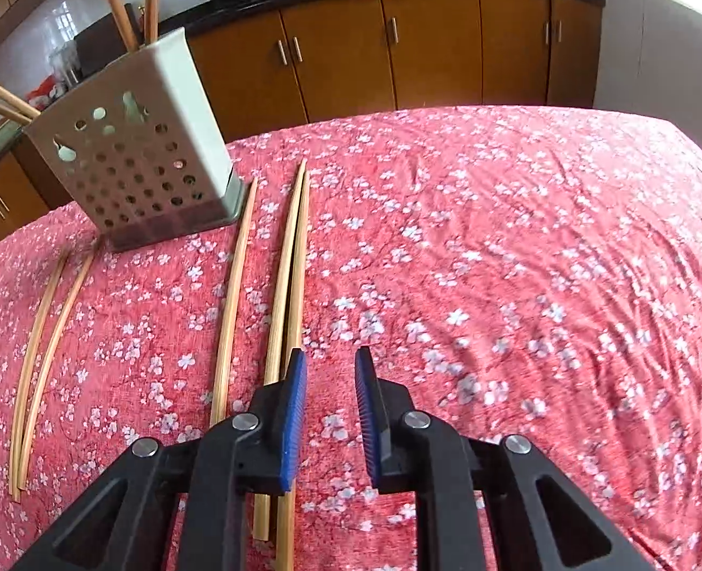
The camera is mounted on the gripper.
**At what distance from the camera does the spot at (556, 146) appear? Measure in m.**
Approx. 0.248 m

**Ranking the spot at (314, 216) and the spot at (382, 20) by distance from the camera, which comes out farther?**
The spot at (382, 20)

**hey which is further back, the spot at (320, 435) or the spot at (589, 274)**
The spot at (589, 274)

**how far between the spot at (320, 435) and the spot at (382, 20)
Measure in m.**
Approx. 1.348 m

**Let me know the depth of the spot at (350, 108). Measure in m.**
Approx. 1.249 m

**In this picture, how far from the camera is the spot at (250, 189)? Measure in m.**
Approx. 0.250 m

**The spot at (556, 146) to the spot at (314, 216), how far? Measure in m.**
Approx. 0.236 m

